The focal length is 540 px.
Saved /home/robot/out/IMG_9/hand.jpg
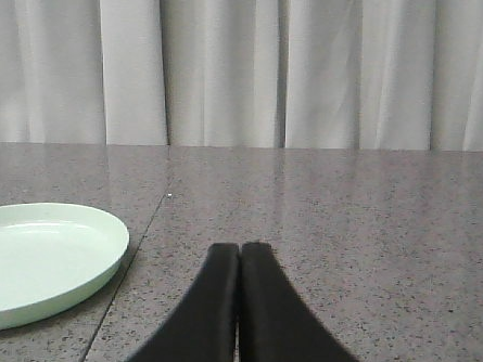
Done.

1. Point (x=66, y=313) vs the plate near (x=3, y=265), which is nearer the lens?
point (x=66, y=313)
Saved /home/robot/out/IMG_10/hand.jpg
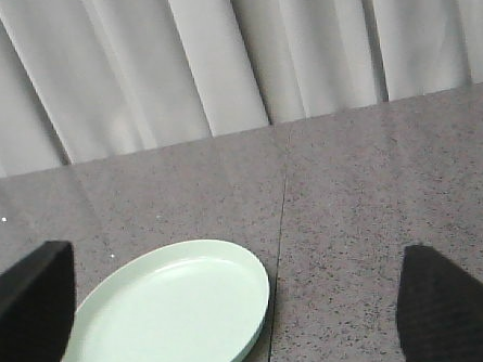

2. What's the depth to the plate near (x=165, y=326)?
48.1 cm
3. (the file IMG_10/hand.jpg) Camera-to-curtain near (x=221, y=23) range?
71.4 cm
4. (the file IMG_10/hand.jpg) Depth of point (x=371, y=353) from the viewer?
40.0 cm
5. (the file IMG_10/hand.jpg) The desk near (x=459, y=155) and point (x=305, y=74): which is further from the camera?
point (x=305, y=74)
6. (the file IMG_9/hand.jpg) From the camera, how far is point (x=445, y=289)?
41.3 cm
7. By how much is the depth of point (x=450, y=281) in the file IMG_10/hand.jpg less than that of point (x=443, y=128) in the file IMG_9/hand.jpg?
68.8 cm
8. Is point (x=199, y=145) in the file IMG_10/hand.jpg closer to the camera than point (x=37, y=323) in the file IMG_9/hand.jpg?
no
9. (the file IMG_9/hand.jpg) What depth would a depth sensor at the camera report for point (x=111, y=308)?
38.3 cm
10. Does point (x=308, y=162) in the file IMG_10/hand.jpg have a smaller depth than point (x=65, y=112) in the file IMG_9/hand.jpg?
yes
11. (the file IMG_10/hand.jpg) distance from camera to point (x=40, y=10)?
74.5 cm
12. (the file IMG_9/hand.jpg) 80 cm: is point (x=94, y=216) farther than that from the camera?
no
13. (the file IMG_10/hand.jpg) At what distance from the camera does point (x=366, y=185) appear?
58.5 cm
